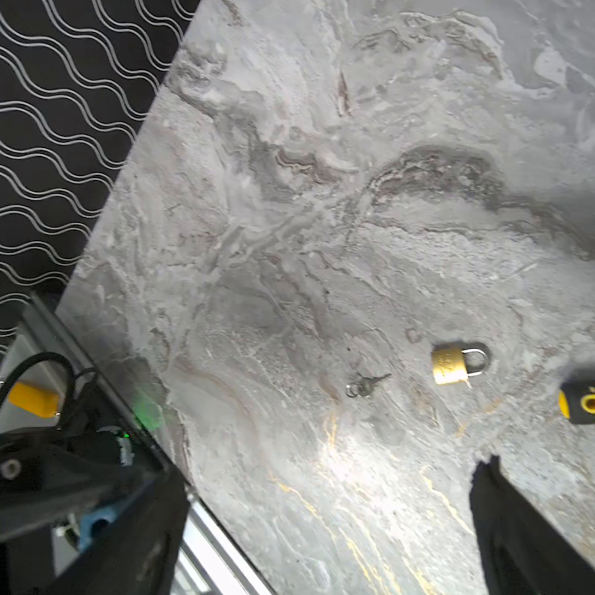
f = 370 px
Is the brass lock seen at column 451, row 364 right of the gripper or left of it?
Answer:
Right.
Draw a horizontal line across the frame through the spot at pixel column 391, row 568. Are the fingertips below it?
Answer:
No.
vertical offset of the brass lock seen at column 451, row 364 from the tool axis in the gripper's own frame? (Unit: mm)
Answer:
Down by 96mm.
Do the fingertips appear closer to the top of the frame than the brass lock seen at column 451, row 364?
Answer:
No.
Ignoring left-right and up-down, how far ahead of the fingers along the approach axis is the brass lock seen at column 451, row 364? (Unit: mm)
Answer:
162mm.
